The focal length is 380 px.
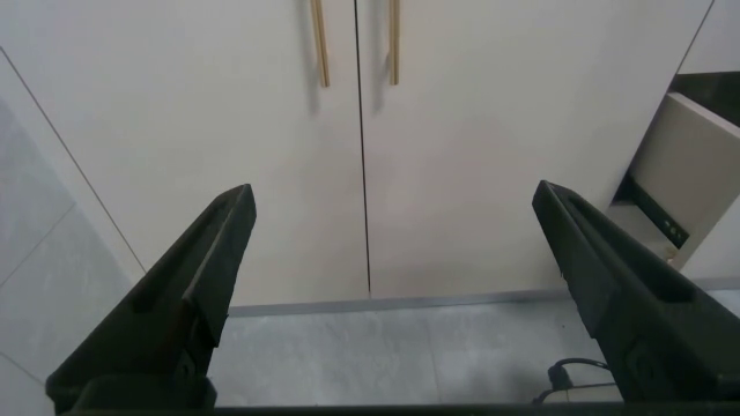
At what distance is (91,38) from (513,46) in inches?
18.54

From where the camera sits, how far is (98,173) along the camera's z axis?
51.5cm

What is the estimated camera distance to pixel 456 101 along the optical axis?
19.10 inches

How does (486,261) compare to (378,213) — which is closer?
(378,213)

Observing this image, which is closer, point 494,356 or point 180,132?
point 180,132

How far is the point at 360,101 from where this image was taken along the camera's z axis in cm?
48.0

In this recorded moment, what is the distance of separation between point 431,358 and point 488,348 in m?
0.125

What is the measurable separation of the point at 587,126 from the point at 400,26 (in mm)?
304

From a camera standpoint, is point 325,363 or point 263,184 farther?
point 325,363

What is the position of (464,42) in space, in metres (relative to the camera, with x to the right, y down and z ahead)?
(0.115, -0.197, 0.436)

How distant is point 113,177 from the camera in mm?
521

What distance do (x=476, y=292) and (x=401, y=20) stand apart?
54.5 centimetres

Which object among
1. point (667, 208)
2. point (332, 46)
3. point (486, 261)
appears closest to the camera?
point (332, 46)

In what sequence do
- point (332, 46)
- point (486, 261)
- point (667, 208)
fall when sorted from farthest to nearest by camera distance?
point (486, 261) > point (667, 208) > point (332, 46)

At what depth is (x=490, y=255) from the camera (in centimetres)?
69.2

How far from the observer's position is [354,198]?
583 millimetres

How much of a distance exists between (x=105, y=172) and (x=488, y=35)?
0.526m

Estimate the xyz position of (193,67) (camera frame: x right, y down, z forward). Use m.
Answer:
(-0.197, -0.165, 0.432)

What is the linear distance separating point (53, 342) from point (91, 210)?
18.6 centimetres

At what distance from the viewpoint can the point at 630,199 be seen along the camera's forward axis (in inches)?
23.87

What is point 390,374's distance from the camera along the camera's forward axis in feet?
2.493

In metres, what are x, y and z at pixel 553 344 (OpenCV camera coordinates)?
(0.398, 0.284, 0.792)

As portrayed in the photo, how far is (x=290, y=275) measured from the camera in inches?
27.23
